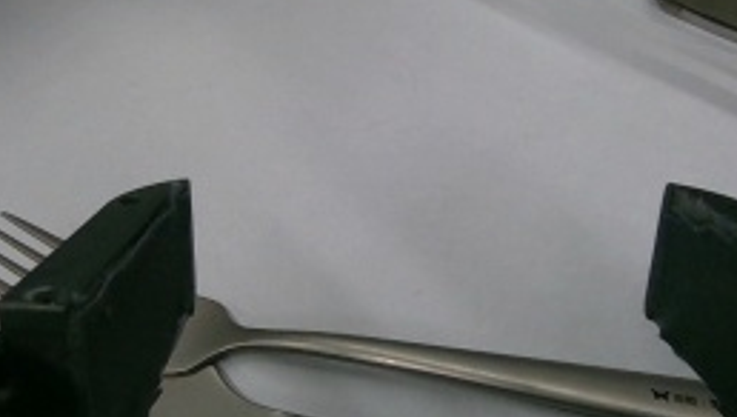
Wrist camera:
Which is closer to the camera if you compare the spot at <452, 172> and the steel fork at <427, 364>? the steel fork at <427, 364>
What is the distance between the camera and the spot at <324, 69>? about 21.1 cm
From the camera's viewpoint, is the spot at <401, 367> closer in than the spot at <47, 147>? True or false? true
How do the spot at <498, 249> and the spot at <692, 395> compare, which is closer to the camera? the spot at <692, 395>
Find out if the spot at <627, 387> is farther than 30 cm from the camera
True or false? false
